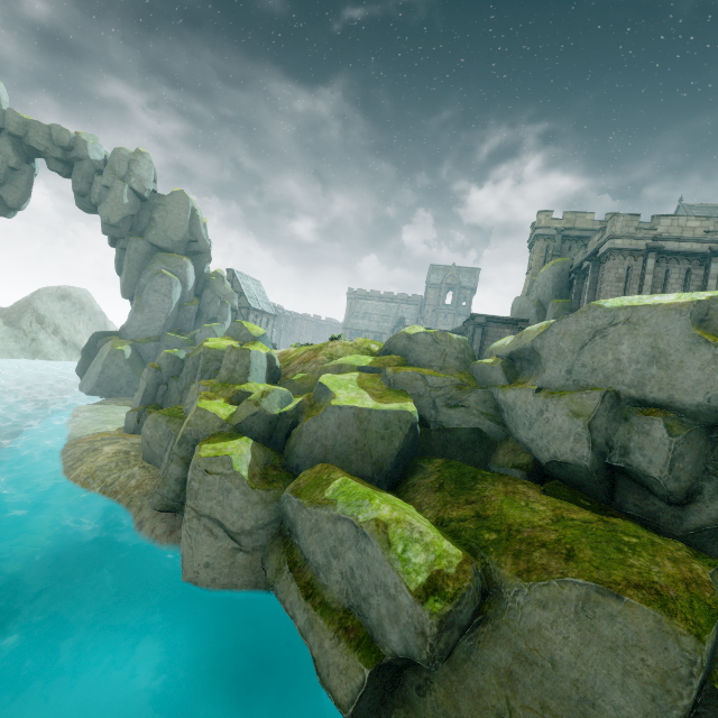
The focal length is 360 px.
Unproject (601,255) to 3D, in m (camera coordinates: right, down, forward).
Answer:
(15.14, -6.47, 22.38)

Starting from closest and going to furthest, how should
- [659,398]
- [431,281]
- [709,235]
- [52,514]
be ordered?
[659,398] → [52,514] → [709,235] → [431,281]

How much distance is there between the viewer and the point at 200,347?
2412 cm

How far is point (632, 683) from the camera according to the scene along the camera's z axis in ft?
19.4

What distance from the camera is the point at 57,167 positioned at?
39281 mm

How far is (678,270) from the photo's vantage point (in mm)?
20359

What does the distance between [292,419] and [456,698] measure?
380 inches

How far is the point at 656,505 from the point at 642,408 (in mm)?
2551

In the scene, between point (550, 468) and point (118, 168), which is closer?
point (550, 468)

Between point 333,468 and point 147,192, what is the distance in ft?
150

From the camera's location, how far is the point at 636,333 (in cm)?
1014

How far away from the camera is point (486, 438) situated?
544 inches

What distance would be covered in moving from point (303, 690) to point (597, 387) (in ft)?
38.8

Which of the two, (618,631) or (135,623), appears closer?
(618,631)

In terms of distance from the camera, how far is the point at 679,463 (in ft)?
28.7

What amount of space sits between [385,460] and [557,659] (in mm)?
6442

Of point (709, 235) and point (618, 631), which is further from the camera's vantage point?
point (709, 235)

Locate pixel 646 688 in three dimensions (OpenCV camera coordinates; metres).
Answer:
(4.66, 5.33, 5.81)

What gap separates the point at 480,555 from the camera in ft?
27.5

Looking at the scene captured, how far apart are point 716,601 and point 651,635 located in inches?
61.3

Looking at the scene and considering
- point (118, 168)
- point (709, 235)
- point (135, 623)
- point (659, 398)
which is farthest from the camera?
point (118, 168)

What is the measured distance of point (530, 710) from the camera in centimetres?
645

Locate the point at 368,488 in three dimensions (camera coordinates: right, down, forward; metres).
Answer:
(0.27, 3.72, 10.31)
